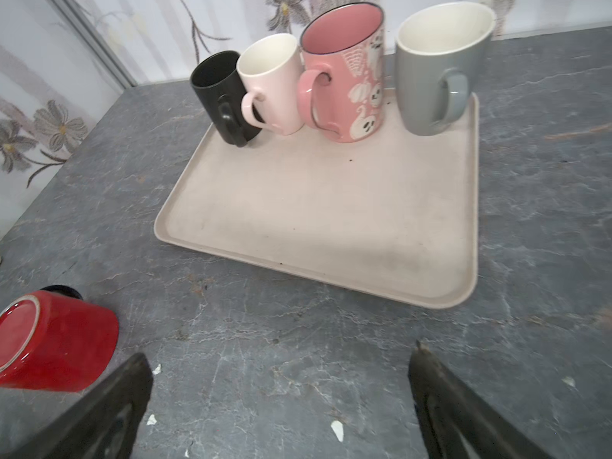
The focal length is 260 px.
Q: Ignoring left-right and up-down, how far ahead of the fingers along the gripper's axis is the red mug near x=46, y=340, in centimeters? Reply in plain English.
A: It's 11.3 centimetres.
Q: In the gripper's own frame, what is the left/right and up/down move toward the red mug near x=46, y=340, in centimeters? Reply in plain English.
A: It's 21.8 centimetres left and 12.0 centimetres down in the gripper's frame.
